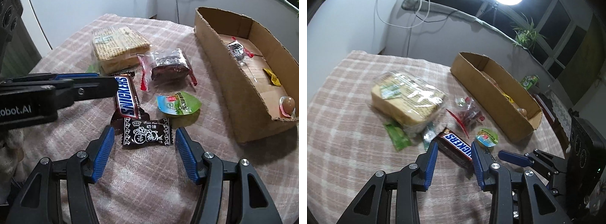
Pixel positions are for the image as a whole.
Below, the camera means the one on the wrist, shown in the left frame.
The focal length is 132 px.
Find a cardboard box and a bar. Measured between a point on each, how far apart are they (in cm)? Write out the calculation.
Cardboard box: pixel (228, 54), depth: about 11.2 cm
Bar: pixel (127, 97), depth: about 13.7 cm
Offset in the image plane: about 11.5 cm
Depth offset = 13.7 - 11.2 = 2.5 cm
Straight-line distance = sqrt(offset in the image plane^2 + depth offset^2) = sqrt(11.5^2 + 2.5^2) = 11.8 cm
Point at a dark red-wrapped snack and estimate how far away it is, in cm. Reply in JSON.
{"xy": [170, 63], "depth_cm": 14.8}
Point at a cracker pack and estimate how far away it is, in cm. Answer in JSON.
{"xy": [119, 46], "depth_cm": 18.2}
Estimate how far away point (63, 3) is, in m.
0.25
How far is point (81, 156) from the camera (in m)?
0.07
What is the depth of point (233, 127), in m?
0.12
